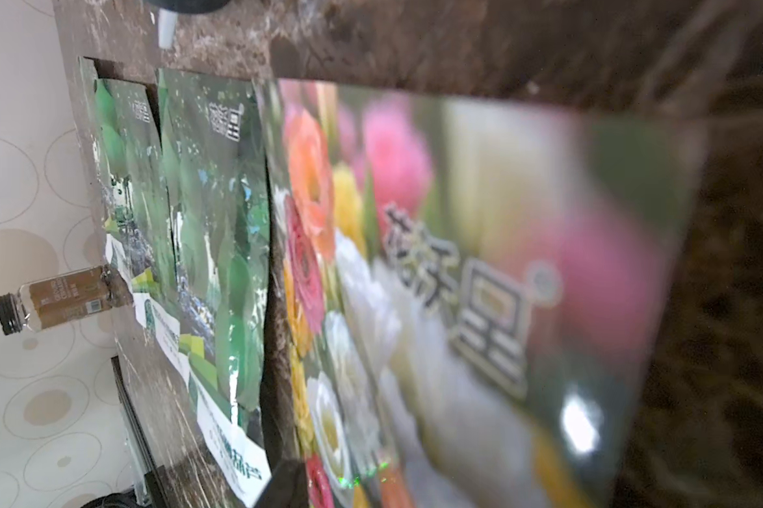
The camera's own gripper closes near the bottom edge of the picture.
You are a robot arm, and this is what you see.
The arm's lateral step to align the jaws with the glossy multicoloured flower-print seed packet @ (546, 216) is 1 in to the right.
